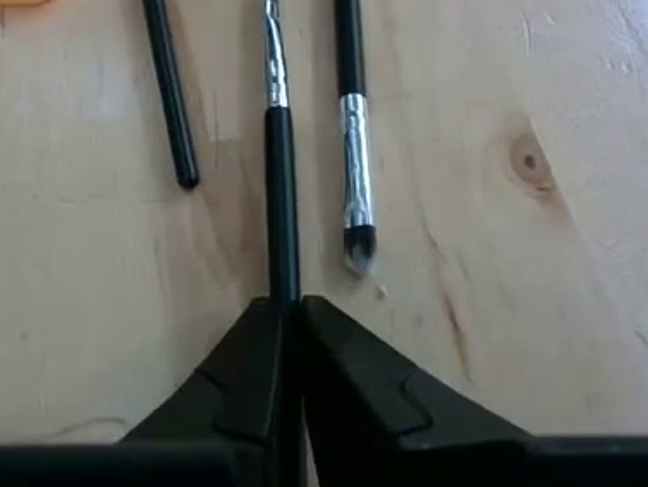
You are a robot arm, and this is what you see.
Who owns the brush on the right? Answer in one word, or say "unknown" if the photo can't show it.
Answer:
Unknown
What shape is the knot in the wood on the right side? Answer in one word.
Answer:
Oval
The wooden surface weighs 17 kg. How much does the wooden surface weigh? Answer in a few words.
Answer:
It weighs 17 kg.
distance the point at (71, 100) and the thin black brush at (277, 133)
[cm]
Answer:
5.1 centimeters
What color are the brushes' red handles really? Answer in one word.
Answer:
Black
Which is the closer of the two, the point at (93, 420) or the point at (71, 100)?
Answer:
The point at (93, 420)
